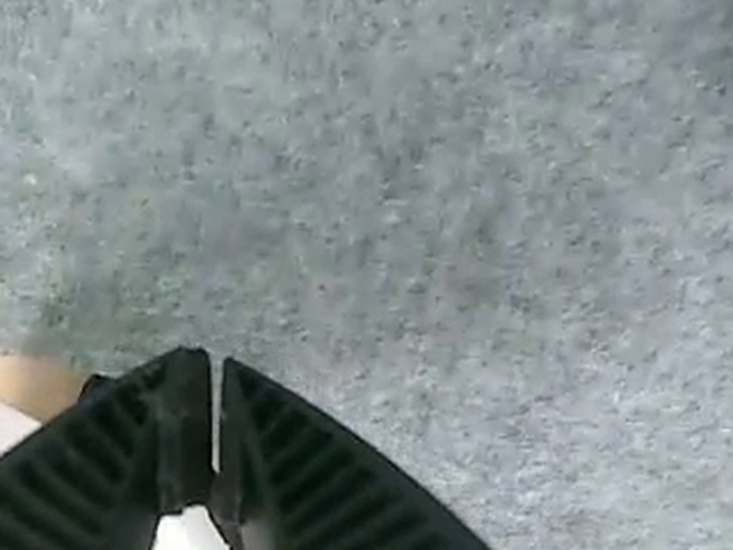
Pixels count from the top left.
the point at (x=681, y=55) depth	7.2 in
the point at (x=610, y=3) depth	7.0 in
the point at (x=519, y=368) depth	8.7 in
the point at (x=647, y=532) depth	9.6 in
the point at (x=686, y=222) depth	7.9 in
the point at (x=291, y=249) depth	8.1 in
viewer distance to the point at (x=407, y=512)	4.1 in
